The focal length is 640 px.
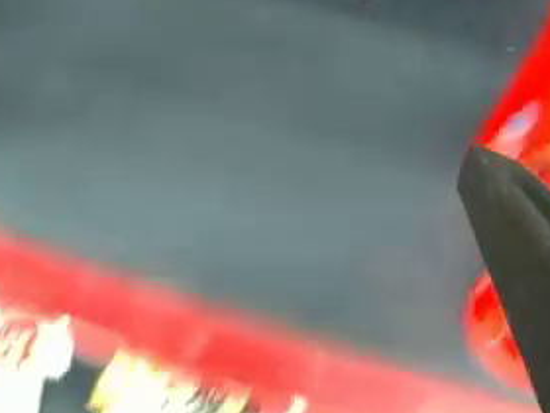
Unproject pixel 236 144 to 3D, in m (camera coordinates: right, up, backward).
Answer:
(-0.023, 0.035, -0.372)

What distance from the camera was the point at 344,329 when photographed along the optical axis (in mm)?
304

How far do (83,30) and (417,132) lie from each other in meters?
0.222

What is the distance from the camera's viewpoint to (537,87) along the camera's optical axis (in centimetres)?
35.9

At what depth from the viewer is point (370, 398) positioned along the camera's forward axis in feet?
0.965

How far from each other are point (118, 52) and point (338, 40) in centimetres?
15.9

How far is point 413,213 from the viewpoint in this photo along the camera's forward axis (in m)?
0.370

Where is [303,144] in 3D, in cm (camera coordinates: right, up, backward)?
(1.5, 3.6, -38.7)

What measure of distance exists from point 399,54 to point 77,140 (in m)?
0.246

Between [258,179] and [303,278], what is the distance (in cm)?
6.6

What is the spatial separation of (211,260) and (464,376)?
12.2 centimetres

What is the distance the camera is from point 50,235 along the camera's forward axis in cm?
29.3

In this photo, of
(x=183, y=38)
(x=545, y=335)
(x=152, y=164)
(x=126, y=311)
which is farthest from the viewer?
(x=183, y=38)

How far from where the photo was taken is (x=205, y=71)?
409mm

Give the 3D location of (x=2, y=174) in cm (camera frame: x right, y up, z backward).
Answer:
(-13.7, 1.6, -31.1)

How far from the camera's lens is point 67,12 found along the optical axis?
1.367 feet

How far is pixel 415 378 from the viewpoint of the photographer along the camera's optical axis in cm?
29.7

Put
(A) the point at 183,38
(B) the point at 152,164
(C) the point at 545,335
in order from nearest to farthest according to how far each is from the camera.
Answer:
(C) the point at 545,335, (B) the point at 152,164, (A) the point at 183,38

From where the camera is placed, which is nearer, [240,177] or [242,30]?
[240,177]

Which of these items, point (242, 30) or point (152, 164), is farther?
point (242, 30)

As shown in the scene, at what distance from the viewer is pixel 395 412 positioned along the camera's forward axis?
0.975 ft

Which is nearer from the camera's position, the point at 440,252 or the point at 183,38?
the point at 440,252

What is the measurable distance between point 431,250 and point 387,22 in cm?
21.8
